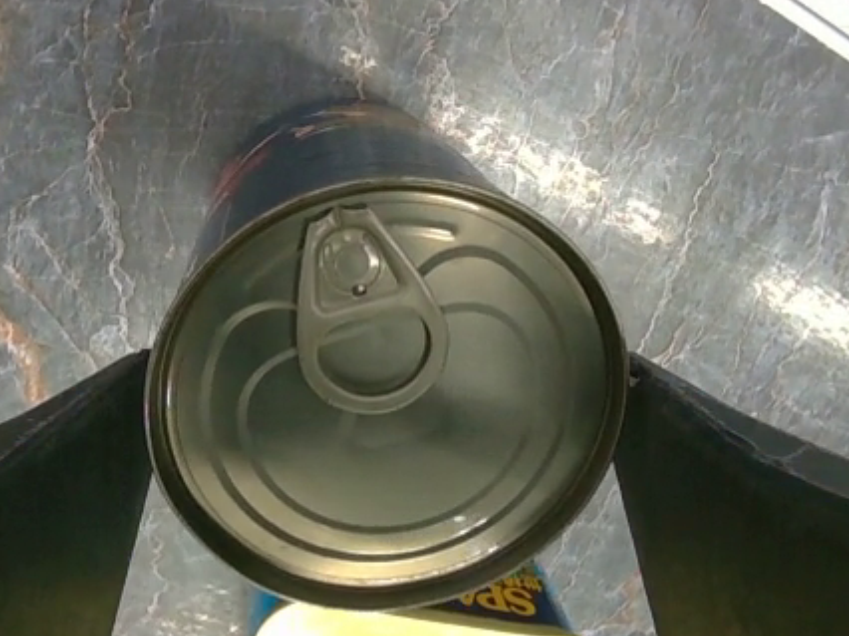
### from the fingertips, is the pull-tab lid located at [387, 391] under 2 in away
yes

